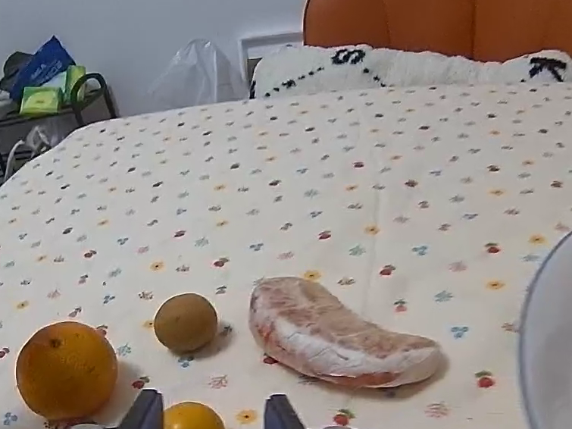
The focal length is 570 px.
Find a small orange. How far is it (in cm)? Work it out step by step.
Pixel: (66, 372)
Edge pixels: (16, 371), (117, 371)
Apparent size = 117 - 16 = 101 px
Physical size ≈ 4.2 cm
Distance from the camera = focal length * physical size / apparent size = 570 * 4.2 / 101 = 23.7 cm
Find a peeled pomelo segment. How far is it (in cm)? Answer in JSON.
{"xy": [301, 324], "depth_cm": 21.5}
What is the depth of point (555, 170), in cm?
29.5
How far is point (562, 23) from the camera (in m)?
0.550
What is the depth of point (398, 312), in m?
0.239
